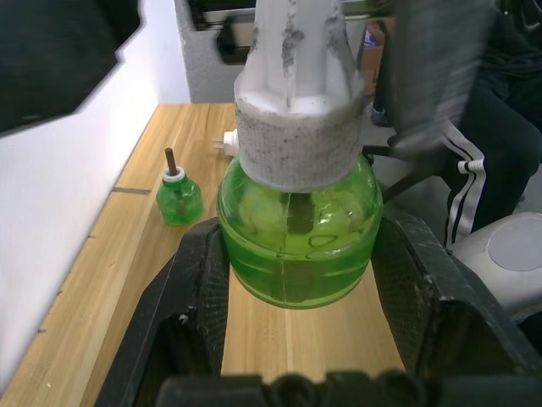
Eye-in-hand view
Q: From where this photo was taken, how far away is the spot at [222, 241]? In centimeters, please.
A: Looks like 9.0 cm.
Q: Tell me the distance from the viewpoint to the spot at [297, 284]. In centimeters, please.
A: About 8.4 cm from the camera.
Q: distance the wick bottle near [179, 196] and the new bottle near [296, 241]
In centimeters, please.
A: It comes to 26.9 cm.
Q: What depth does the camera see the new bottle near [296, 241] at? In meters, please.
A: I'd say 0.076 m.
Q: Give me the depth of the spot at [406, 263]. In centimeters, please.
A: Its depth is about 7.2 cm.
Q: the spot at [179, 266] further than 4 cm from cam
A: yes
